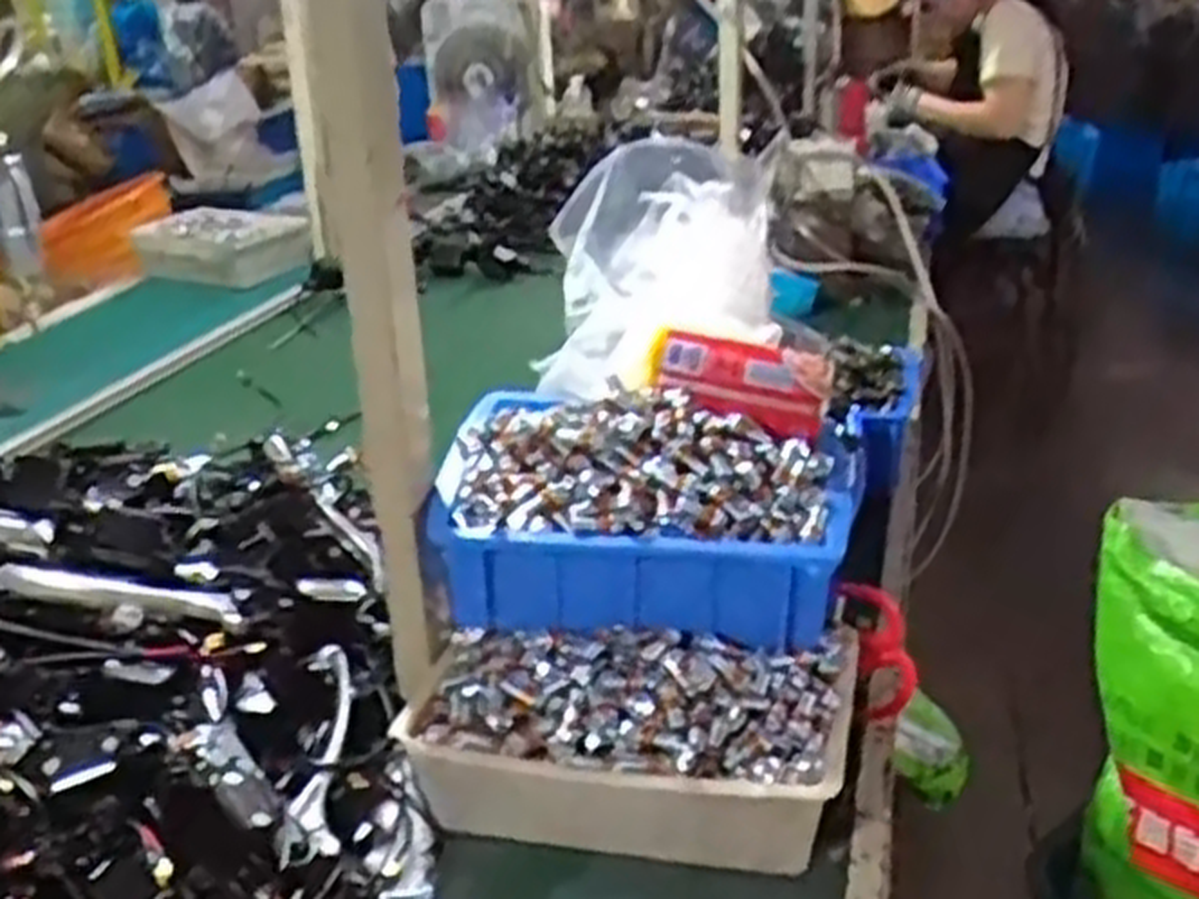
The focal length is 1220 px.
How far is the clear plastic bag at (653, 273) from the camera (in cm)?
88.5
